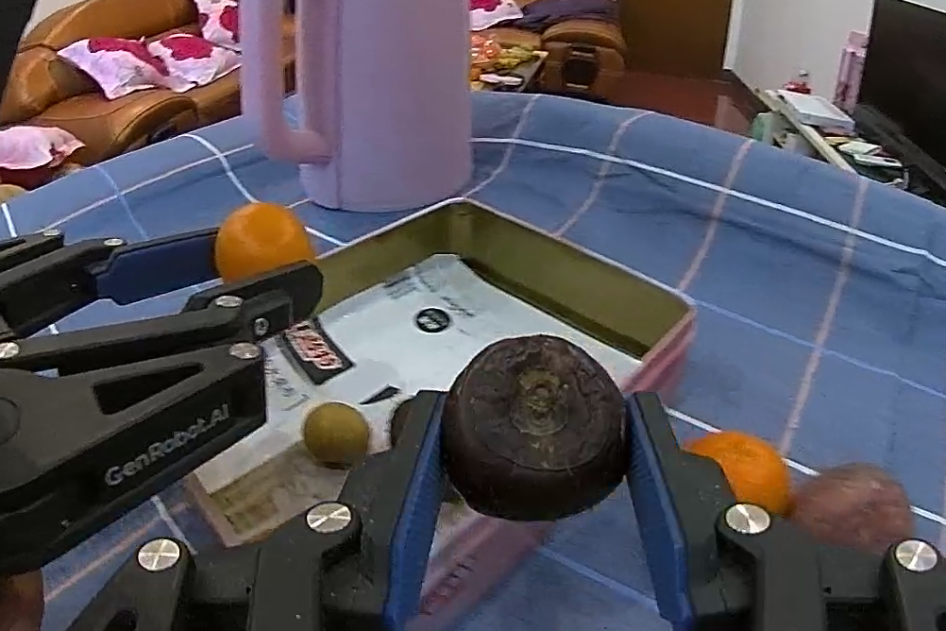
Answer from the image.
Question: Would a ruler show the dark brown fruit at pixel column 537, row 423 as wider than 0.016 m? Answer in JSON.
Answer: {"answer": true}

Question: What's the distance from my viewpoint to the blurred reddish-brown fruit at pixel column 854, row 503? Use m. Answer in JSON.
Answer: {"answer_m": 0.154}

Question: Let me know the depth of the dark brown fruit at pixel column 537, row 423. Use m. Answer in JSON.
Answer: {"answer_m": 0.106}

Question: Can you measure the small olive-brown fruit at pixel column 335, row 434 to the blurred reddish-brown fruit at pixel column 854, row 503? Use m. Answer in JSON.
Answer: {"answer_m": 0.181}

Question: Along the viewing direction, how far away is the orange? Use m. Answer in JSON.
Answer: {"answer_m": 0.173}

